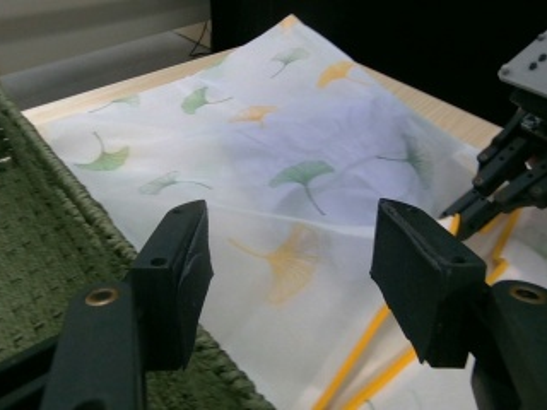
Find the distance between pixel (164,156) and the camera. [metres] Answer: 0.378 metres
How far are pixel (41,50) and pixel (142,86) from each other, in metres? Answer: 1.113 metres
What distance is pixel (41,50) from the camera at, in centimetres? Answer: 127.9 centimetres
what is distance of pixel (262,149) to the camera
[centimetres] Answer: 39.7 centimetres
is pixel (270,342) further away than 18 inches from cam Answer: no
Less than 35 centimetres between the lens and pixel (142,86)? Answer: no
